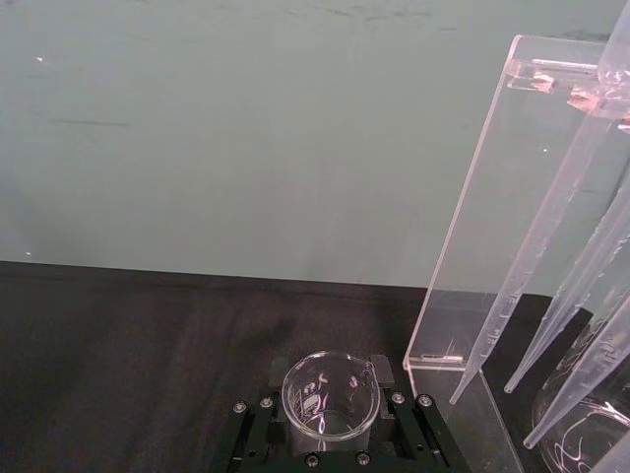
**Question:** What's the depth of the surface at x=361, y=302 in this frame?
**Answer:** 284 millimetres

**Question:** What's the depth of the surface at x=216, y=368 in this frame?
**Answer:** 234 millimetres

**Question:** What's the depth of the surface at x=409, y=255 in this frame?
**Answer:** 768 millimetres

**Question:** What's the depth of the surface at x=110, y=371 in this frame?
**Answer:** 225 millimetres

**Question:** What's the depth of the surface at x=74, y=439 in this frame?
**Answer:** 193 millimetres

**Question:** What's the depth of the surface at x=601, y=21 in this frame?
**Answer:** 504 millimetres

